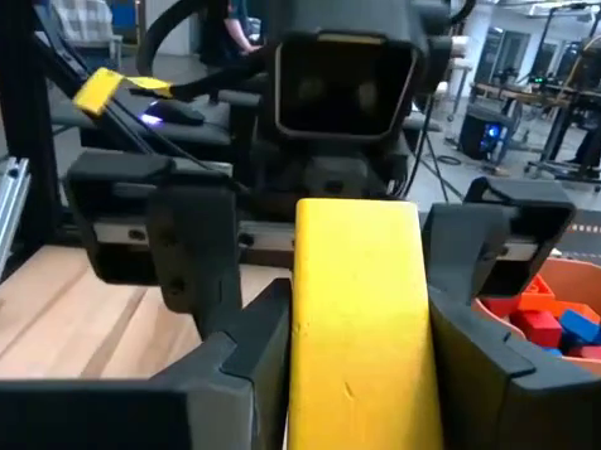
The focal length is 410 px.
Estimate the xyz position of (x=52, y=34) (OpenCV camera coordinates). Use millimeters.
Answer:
(-250, -193, 421)

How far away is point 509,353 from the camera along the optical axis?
0.217 feet

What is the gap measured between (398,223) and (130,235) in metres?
0.103

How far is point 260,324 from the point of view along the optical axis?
0.255 ft

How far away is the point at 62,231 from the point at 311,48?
0.490m

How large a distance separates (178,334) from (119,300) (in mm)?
84

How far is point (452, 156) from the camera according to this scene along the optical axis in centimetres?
464.2

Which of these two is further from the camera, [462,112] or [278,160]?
[462,112]

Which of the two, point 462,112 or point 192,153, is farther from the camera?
point 462,112

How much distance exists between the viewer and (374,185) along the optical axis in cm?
16.0

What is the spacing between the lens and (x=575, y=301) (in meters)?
0.481

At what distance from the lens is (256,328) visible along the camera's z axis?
76mm

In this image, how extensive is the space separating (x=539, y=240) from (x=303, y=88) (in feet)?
0.363

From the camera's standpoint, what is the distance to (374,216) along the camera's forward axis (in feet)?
0.323

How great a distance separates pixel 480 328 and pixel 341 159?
93 millimetres

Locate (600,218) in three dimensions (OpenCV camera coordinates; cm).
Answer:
(274.1, -5.8, 363.1)

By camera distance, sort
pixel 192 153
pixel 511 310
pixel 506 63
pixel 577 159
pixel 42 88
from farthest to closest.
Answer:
pixel 506 63 > pixel 577 159 > pixel 192 153 > pixel 42 88 > pixel 511 310

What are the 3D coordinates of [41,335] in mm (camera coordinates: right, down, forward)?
(-233, 100, 373)

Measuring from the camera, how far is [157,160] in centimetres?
14.3

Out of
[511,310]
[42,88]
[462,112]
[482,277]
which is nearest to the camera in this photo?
[482,277]

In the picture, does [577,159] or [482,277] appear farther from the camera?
[577,159]

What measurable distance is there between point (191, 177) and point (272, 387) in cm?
8.7

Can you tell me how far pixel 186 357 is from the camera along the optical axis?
0.215ft
